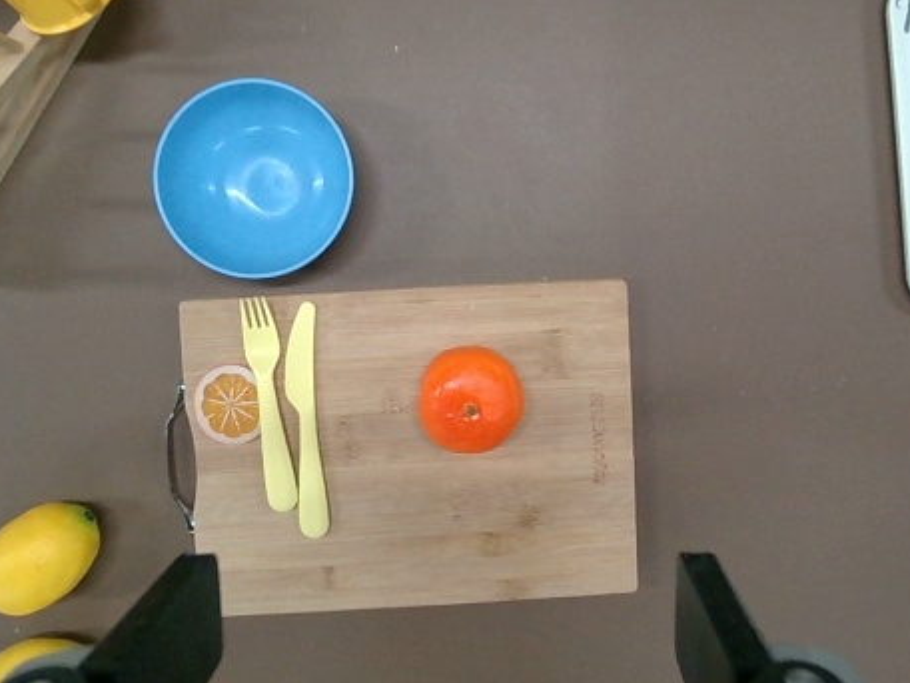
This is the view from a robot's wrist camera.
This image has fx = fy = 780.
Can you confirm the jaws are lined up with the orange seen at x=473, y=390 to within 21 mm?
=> no
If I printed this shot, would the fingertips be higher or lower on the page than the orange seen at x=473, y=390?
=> lower
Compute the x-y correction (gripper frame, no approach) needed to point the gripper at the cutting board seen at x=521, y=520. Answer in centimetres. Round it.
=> right 3 cm, then down 15 cm
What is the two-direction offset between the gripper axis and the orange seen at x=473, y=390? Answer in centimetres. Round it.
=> left 1 cm, then down 4 cm
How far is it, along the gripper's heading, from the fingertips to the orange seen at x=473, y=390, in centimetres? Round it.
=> approximately 36 cm
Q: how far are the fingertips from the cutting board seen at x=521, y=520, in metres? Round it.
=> approximately 0.43 m
